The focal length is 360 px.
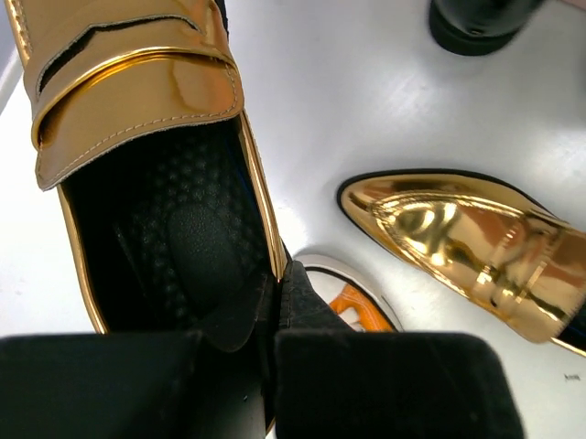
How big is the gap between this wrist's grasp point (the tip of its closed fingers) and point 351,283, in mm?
184

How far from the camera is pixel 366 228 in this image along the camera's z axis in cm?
30.2

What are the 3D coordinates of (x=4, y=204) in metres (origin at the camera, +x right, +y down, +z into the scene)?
(-0.358, -0.025, 0.435)

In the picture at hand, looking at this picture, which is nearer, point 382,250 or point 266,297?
point 266,297

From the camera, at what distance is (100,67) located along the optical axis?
10.5cm

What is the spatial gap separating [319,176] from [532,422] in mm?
312

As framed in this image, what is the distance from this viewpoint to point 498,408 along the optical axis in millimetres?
29

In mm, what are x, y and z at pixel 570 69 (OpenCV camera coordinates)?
(220, -124, 284)

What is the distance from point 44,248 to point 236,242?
401 millimetres

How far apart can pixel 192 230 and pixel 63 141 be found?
0.057 metres

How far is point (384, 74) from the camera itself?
315 millimetres

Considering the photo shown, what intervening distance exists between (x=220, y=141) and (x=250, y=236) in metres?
0.043

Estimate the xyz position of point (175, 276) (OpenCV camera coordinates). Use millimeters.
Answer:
(-51, 22, 151)

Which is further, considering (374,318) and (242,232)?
(374,318)

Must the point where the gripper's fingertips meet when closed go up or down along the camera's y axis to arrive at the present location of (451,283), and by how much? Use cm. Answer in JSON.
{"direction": "down", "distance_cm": 3.0}

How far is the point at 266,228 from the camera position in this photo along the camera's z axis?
0.123 meters

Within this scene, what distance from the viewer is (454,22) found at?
0.233m

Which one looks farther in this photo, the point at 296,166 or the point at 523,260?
the point at 296,166

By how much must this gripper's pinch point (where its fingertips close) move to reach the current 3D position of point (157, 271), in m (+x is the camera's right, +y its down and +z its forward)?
(-0.052, 0.003, 0.001)

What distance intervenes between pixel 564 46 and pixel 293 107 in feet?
0.738

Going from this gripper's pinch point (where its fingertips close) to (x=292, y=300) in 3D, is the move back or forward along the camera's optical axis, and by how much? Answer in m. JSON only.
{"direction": "back", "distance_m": 0.056}

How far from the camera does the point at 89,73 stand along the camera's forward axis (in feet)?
0.348

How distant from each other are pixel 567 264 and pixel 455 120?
144 mm

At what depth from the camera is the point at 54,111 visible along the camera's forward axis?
0.378 ft

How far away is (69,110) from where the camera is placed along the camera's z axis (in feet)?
0.363

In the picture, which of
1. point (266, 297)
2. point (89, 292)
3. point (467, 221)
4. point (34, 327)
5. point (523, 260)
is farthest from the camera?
point (34, 327)

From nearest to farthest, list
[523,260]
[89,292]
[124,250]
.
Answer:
1. [89,292]
2. [124,250]
3. [523,260]
